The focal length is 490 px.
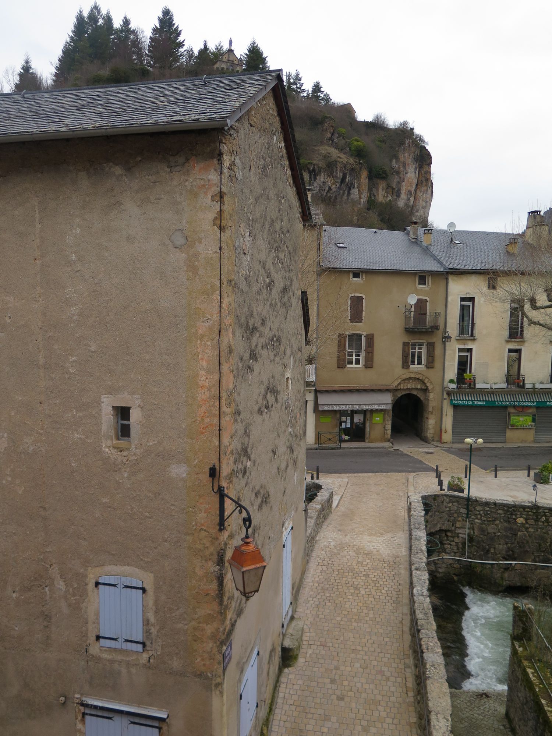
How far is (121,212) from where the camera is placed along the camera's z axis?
4.66 metres

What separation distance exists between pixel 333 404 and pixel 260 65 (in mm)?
46580

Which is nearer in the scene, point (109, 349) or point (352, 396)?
point (109, 349)

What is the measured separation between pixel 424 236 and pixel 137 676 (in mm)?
24165

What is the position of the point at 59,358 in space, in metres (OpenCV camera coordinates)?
(-2.18, -0.10, 4.94)

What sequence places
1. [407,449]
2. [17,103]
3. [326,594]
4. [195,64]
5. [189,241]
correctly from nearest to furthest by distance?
[189,241] < [17,103] < [326,594] < [407,449] < [195,64]

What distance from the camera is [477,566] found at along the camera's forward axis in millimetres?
15727

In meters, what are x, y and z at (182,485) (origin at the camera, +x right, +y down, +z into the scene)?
(-0.90, 1.14, 4.76)

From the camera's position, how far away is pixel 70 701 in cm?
504

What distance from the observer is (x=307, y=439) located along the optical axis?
23.1 m

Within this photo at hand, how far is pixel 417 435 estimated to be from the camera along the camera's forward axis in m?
25.5

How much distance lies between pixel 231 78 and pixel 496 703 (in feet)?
39.4

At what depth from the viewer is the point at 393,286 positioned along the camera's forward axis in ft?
76.0

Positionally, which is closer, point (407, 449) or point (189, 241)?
point (189, 241)

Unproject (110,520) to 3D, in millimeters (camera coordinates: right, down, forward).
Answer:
(-1654, 1525, 4926)

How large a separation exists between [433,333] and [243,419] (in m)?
19.8

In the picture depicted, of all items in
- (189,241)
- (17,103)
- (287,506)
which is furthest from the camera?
(287,506)

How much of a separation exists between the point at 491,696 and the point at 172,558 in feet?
29.3

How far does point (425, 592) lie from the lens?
9398 millimetres

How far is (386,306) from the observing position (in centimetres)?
2311

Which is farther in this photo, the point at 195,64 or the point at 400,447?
the point at 195,64

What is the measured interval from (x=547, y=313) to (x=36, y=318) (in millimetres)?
21408

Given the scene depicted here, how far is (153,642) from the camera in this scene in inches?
191
